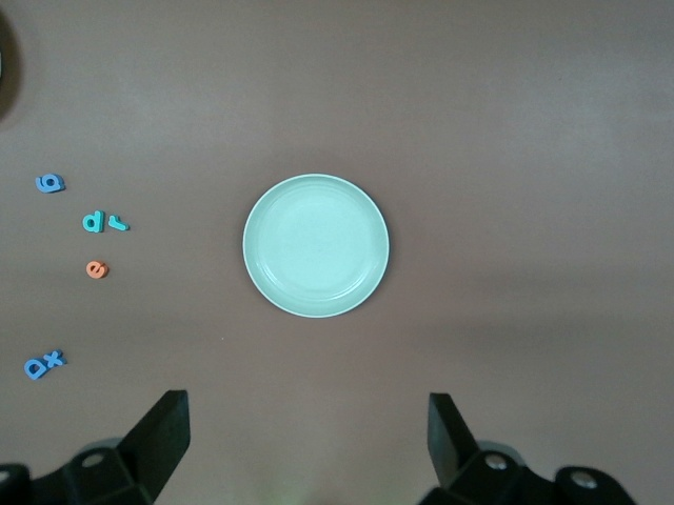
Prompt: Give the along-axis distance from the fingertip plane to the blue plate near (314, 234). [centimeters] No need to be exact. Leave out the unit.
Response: 41

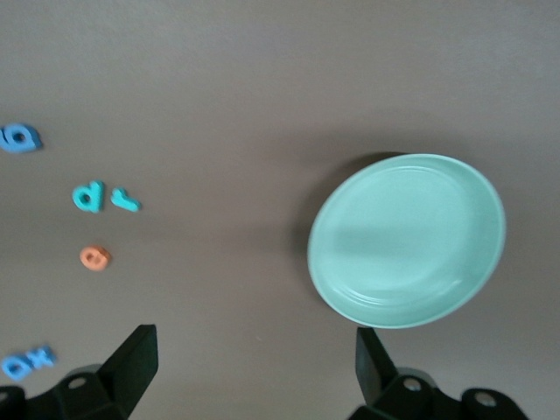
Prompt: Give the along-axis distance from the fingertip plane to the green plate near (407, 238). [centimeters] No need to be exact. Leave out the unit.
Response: 20

